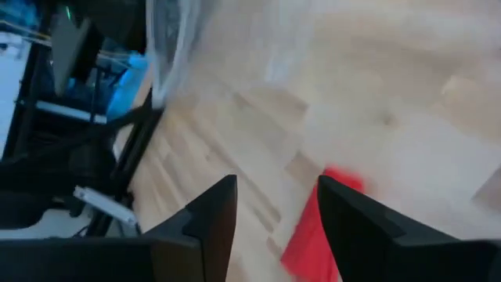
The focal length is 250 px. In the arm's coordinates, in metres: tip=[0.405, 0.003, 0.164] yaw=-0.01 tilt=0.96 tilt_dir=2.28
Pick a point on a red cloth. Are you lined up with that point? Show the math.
Red cloth: at (308, 262)
Spot straight below the gripper: (397, 204)
Offset right in the picture ≈ -0.093 m
Offset up in the picture ≈ -0.058 m
Picture right, in the arm's axes = (cos(yaw), sin(yaw)) = (cos(-0.01), sin(-0.01)) = (1.000, -0.010)
Picture up, in the arm's axes = (-sin(yaw), cos(yaw)) = (0.010, 1.000)
Move = offset right · picture right + offset up · picture up = -0.093 · (1.000, -0.010) + (-0.058) · (0.010, 1.000) = (-0.094, -0.057) m
New position = tip + move = (0.405, 0.003) + (-0.094, -0.057) = (0.311, -0.054) m
Length of the move = √((-0.094)² + (-0.057)²) = 0.110 m
Lined up (within 0.02 m)? 0.110 ≥ 0.02, so no
